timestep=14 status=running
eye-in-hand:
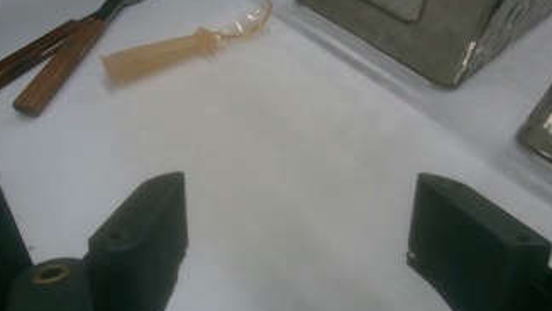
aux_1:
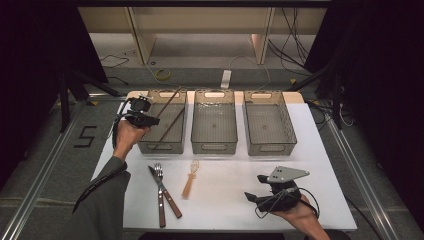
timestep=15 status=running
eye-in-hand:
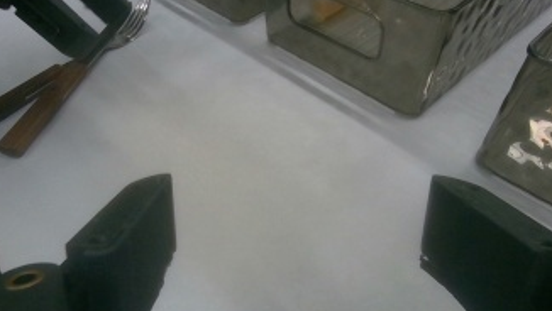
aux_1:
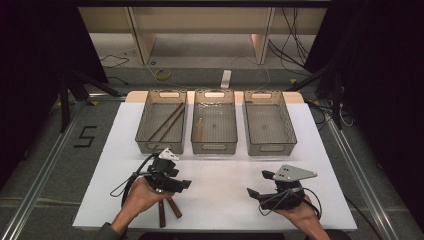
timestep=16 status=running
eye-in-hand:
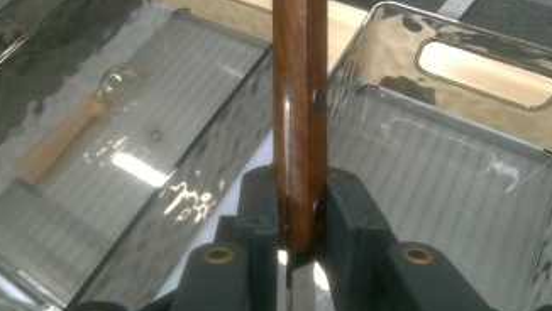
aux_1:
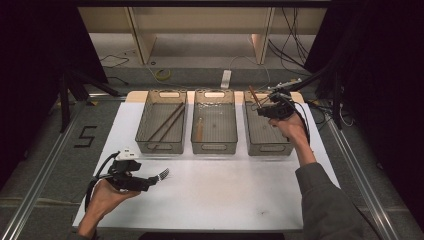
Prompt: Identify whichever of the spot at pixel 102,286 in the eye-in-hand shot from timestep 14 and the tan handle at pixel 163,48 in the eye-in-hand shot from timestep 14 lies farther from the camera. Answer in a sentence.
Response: As for the spot at pixel 102,286 in the eye-in-hand shot from timestep 14 and the tan handle at pixel 163,48 in the eye-in-hand shot from timestep 14, the farther away is the tan handle at pixel 163,48 in the eye-in-hand shot from timestep 14.

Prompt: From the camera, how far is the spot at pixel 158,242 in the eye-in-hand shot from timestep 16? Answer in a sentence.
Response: From where the picture was taken, the spot at pixel 158,242 in the eye-in-hand shot from timestep 16 is about 0.197 m away.

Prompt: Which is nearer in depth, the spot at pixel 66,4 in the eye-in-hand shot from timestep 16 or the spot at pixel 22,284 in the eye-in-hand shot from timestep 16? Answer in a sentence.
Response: Of the spot at pixel 66,4 in the eye-in-hand shot from timestep 16 and the spot at pixel 22,284 in the eye-in-hand shot from timestep 16, the shallower in depth is the spot at pixel 22,284 in the eye-in-hand shot from timestep 16.

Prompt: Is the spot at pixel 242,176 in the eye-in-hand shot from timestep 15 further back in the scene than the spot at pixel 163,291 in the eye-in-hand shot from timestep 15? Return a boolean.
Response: True

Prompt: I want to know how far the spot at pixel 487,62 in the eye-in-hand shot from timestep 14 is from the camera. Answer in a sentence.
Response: The camera sees the spot at pixel 487,62 in the eye-in-hand shot from timestep 14 at a depth of 0.245 m.

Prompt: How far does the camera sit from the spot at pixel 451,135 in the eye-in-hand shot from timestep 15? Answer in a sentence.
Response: The depth of the spot at pixel 451,135 in the eye-in-hand shot from timestep 15 is 0.242 m.

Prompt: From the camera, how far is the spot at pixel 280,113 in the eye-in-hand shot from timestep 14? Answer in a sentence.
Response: In camera coordinates, the spot at pixel 280,113 in the eye-in-hand shot from timestep 14 has a depth of 0.233 m.

